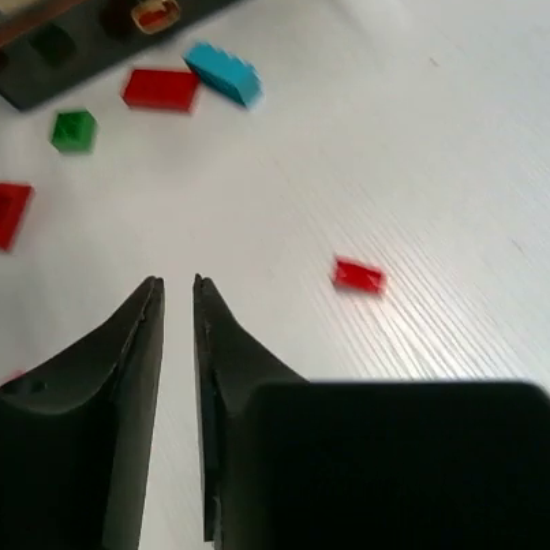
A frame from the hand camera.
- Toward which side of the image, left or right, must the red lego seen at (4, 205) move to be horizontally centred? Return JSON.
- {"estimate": "right"}
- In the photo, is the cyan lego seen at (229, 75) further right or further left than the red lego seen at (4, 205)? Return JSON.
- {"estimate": "right"}
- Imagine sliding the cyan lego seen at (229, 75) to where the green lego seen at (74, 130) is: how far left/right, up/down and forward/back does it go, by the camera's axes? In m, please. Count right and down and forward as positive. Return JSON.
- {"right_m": -0.14, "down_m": 0.03, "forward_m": 0.05}
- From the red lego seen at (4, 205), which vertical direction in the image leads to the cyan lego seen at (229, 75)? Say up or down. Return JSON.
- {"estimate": "up"}
